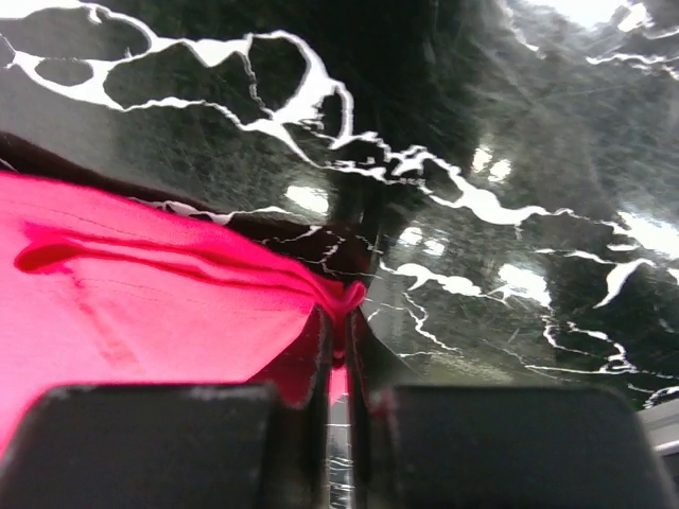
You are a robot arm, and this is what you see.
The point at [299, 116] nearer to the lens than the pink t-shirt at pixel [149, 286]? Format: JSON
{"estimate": true}

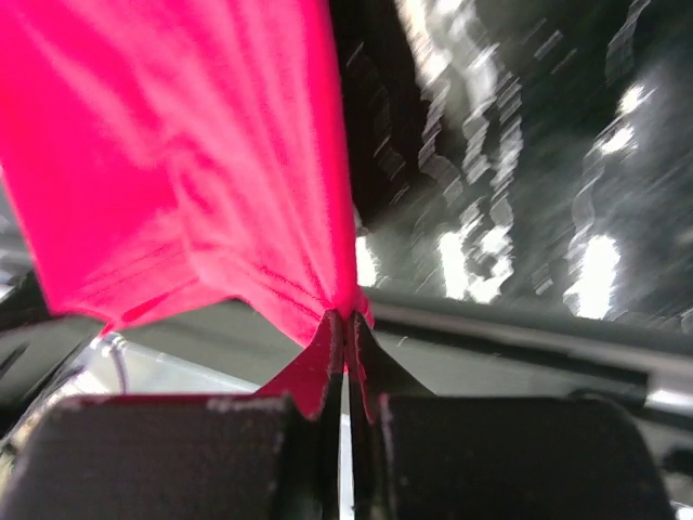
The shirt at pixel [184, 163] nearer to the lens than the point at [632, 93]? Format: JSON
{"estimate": false}

